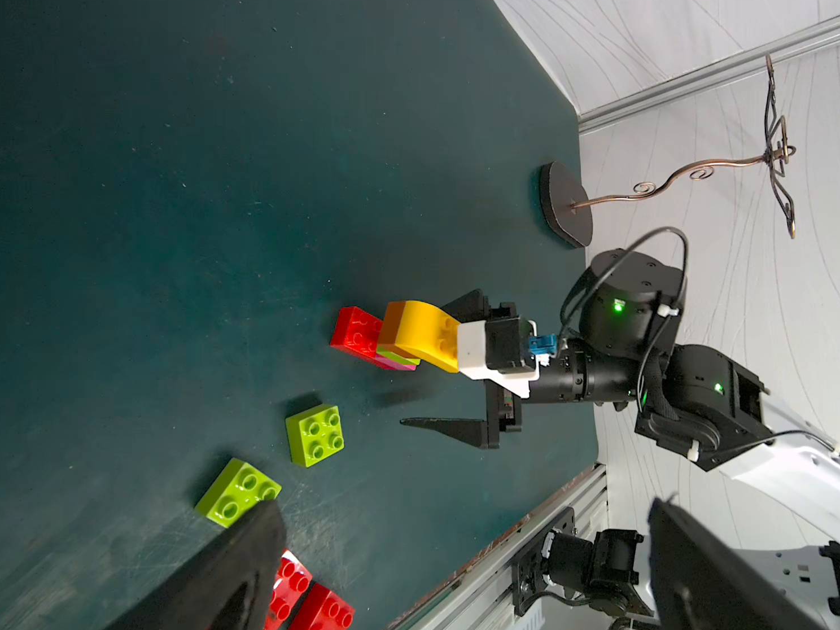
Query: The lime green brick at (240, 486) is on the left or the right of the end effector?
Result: left
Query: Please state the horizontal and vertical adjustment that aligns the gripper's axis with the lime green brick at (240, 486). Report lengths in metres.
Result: left 0.14m, down 0.10m
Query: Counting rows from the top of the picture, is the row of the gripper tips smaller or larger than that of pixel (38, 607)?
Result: smaller
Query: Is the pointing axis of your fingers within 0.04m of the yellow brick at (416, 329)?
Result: no
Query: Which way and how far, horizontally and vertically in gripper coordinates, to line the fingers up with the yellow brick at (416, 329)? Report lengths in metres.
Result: left 0.04m, down 0.04m
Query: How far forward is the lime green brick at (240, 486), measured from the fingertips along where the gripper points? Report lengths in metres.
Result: about 0.10m
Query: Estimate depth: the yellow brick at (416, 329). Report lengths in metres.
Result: about 0.26m
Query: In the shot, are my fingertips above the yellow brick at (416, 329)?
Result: no
